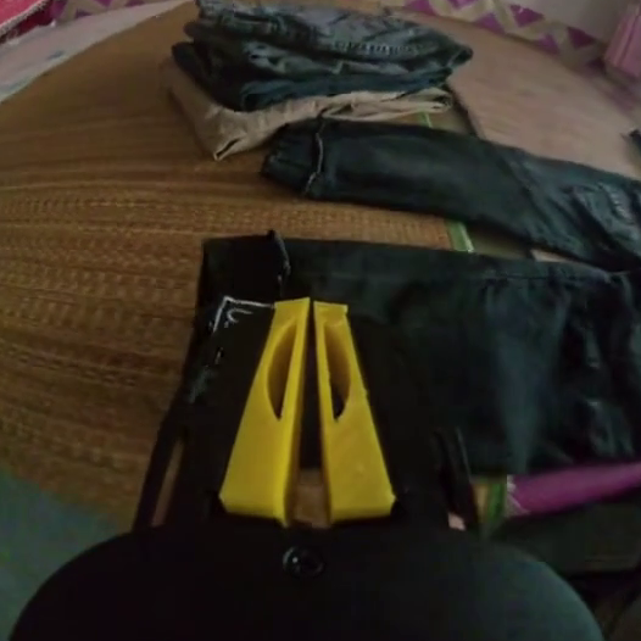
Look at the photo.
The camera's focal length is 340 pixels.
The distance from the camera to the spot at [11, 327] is 24 centimetres.
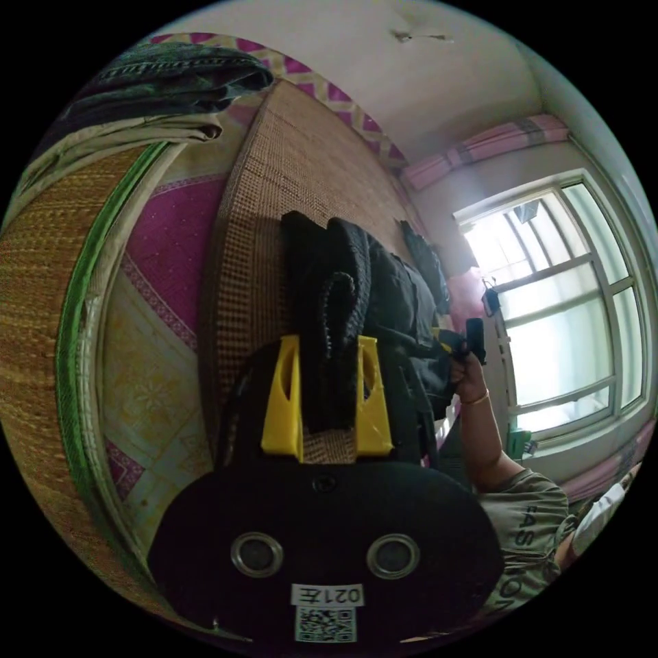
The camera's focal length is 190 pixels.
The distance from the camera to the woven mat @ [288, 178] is 26 centimetres.
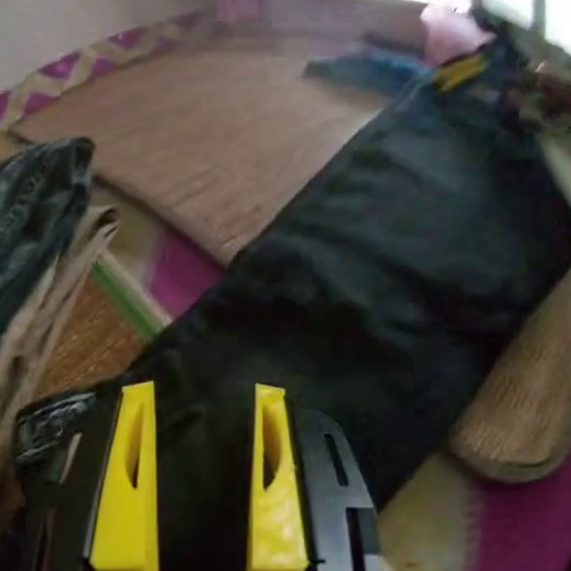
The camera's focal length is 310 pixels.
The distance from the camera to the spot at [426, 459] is 21 centimetres.
